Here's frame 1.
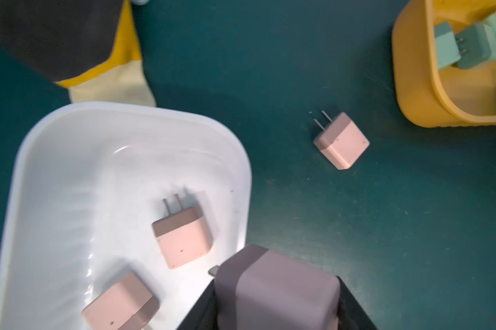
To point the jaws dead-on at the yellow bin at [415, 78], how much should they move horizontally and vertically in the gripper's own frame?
right 14.2 centimeters, up 7.0 centimeters
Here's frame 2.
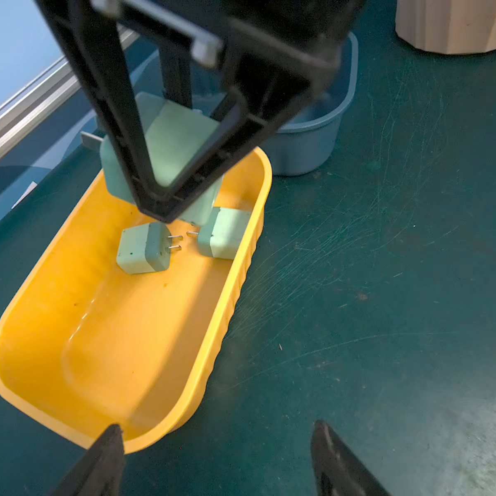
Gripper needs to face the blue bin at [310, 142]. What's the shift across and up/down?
right 8.2 centimeters, up 6.6 centimeters
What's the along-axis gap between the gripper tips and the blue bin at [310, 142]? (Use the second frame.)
20.2 centimeters
